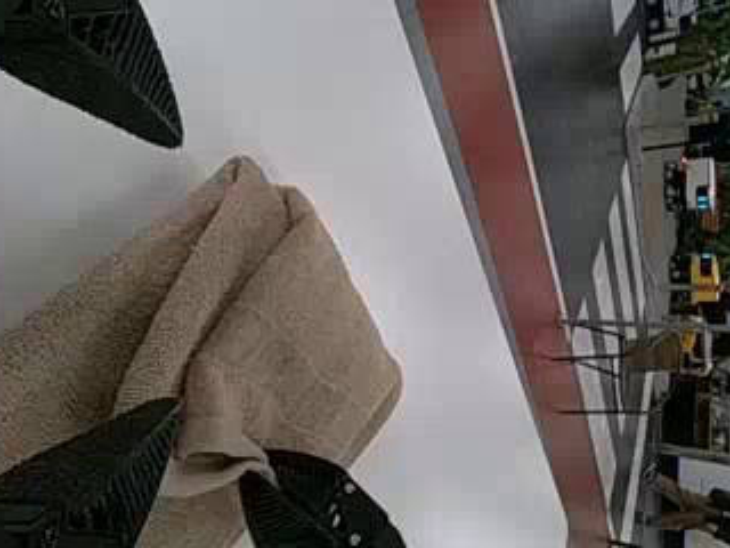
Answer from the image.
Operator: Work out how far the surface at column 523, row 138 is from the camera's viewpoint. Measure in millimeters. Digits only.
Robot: 3013
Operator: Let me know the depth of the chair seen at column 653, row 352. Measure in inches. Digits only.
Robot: 123.4
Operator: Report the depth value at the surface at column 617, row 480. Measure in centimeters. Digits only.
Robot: 470.9
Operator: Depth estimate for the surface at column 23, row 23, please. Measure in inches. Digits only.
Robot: 4.6
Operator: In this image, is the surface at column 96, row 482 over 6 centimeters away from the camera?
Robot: yep
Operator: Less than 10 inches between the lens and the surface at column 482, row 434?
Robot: nope
